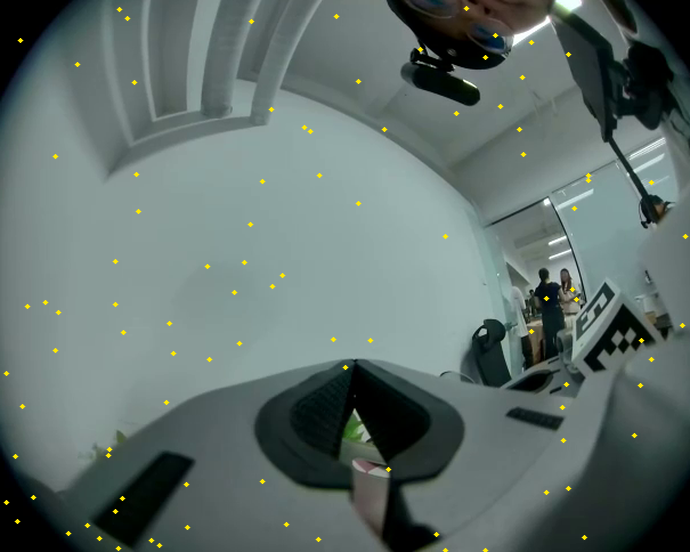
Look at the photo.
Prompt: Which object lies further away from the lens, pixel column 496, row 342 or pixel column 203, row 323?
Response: pixel column 496, row 342

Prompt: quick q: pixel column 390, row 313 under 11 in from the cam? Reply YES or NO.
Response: NO

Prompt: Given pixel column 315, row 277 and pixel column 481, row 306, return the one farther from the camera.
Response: pixel column 481, row 306

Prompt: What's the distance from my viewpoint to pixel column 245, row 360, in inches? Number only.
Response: 13.9

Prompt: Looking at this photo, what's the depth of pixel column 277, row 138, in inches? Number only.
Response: 22.9

